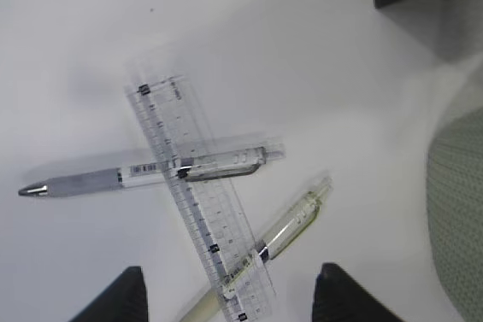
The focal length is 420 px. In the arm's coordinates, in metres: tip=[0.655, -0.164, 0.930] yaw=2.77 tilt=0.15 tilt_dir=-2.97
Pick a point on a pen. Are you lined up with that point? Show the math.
Pen: at (303, 213)
Where the gripper would land: (194, 156)
Offset right in the image ~ 0.064 m
Offset up in the image ~ -0.036 m
Image right, in the arm's axes = (cos(yaw), sin(yaw)) = (cos(2.77), sin(2.77)) = (-0.932, 0.363)
Image up, in the arm's axes = (-sin(yaw), cos(yaw)) = (-0.363, -0.932)
Move = offset right * image right + offset up * image up = 0.064 * (-0.932, 0.363) + (-0.036) * (-0.363, -0.932) = (-0.047, 0.057) m
Target = tip + move = (0.655, -0.164) + (-0.047, 0.057) = (0.608, -0.107) m
Length of the move = sqrt((-0.047)**2 + 0.057**2) = 0.074 m
Lined up (within 0.02 m)? 0.074 >= 0.02, so no
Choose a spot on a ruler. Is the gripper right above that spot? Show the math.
Ruler: at (169, 115)
Where the gripper would land: (194, 156)
Offset right in the image ~ -0.013 m
Offset up in the image ~ 0.023 m
Image right, in the arm's axes = (cos(yaw), sin(yaw)) = (cos(2.77), sin(2.77)) = (-0.932, 0.363)
Image up, in the arm's axes = (-sin(yaw), cos(yaw)) = (-0.363, -0.932)
Move = offset right * image right + offset up * image up = -0.013 * (-0.932, 0.363) + 0.023 * (-0.363, -0.932) = (0.004, -0.026) m
Target = tip + move = (0.655, -0.164) + (0.004, -0.026) = (0.659, -0.190) m
Length of the move = sqrt(0.004**2 + (-0.026)**2) = 0.026 m
Lined up (within 0.02 m)? 0.026 >= 0.02, so no
